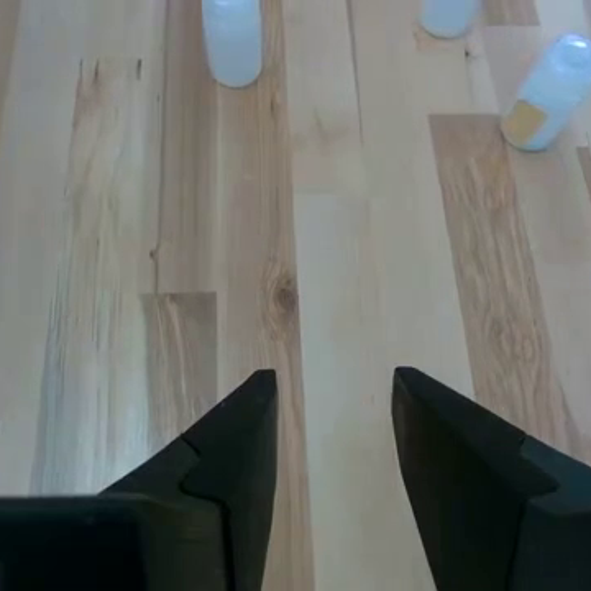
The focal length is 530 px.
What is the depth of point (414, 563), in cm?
24.4
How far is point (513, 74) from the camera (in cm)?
34.9
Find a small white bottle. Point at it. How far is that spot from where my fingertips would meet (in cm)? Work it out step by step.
Where the fingertips would meet: pixel (335, 395), depth ≈ 11.0 cm
Small white bottle: pixel (567, 73), depth ≈ 27.6 cm
Forward = object depth − fingertip depth = 27.6 − 11.0 = 16.6 cm
Right of the fingertips ≈ 13.7 cm
Down from the fingertips ≈ -13.9 cm
Straight-line distance = √(forward² + right² + down²) = √(16.6² + 13.7² + (-13.9)²) = 25.6 cm
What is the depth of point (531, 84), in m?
0.294
